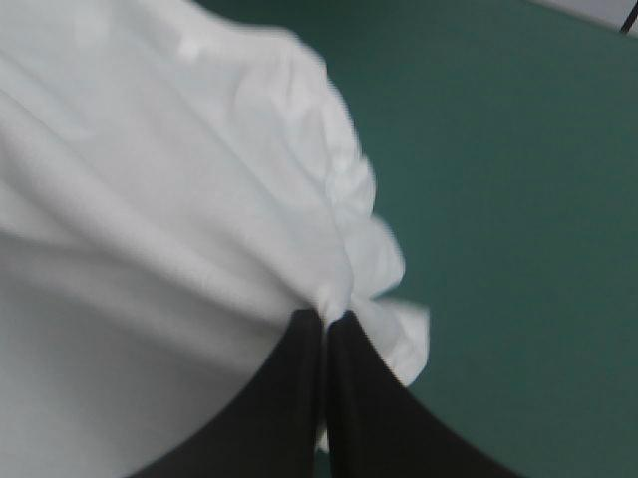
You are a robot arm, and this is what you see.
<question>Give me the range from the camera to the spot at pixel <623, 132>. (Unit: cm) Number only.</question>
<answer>38.3</answer>
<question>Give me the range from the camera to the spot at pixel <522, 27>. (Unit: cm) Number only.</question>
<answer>40.9</answer>
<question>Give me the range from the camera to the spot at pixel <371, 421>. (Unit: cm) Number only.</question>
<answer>7.3</answer>
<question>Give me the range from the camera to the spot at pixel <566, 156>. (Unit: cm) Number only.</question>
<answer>37.8</answer>
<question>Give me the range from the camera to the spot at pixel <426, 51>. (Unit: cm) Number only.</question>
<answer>40.4</answer>
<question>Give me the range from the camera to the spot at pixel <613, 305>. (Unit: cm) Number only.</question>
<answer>34.6</answer>
